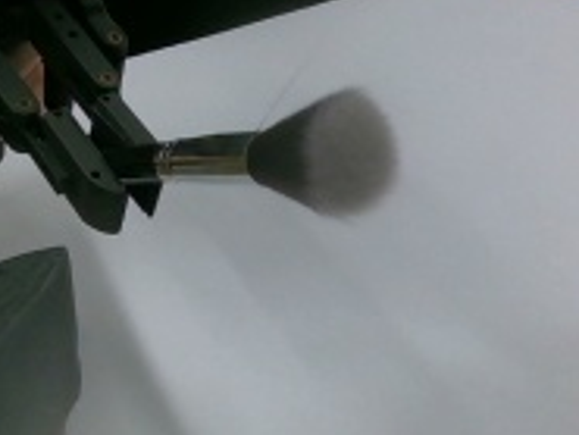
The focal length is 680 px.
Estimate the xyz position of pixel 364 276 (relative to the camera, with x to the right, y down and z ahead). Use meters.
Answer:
(0.035, 0.028, 0.318)

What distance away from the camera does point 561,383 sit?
259 mm

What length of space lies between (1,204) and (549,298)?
1.008 feet

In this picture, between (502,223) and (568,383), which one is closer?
(568,383)

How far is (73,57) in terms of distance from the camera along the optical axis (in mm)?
243

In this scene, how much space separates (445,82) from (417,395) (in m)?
0.25

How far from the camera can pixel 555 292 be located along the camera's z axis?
297 millimetres

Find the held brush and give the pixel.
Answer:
(314,148)

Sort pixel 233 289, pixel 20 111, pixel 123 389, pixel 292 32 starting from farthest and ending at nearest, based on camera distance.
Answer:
pixel 292 32 > pixel 233 289 > pixel 123 389 > pixel 20 111

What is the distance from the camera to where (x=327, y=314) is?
303 mm

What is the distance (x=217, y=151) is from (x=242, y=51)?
1.206ft

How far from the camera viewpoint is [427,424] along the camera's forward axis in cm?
25.3

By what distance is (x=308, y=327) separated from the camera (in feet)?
0.98

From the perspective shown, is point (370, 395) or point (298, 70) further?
point (298, 70)

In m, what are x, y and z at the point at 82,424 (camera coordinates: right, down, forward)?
(-0.083, 0.083, 0.272)

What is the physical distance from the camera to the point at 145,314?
31.7 cm

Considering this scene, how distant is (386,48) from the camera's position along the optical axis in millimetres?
500

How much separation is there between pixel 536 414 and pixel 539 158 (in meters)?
0.17
